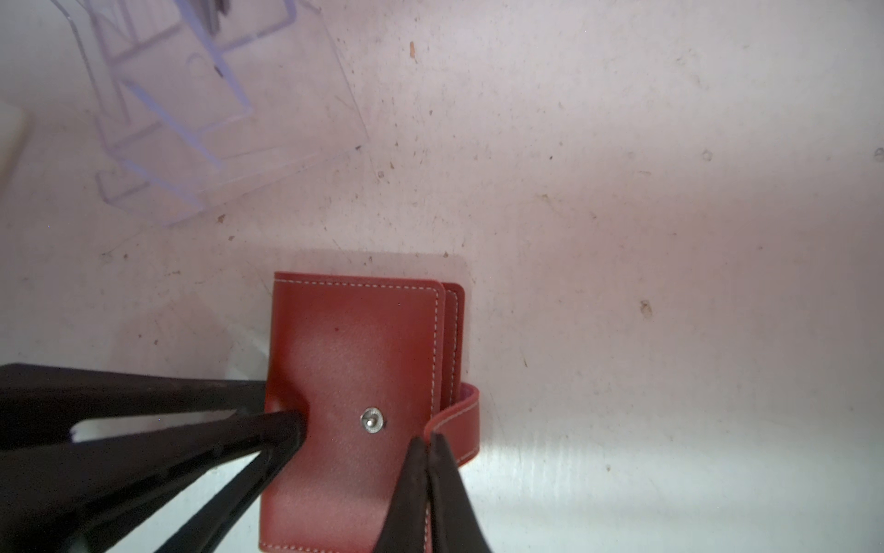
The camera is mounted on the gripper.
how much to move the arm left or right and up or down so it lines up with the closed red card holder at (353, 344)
Shift it 2.6 cm left and 1.1 cm up.
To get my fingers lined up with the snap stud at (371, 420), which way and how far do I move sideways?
Should be 1.9 cm left.
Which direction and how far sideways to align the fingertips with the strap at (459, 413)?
Maybe 1.4 cm right.
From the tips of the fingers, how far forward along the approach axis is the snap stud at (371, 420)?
Around 2.2 cm forward.
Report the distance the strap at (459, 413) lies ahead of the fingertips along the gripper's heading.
I'd say 1.7 cm.
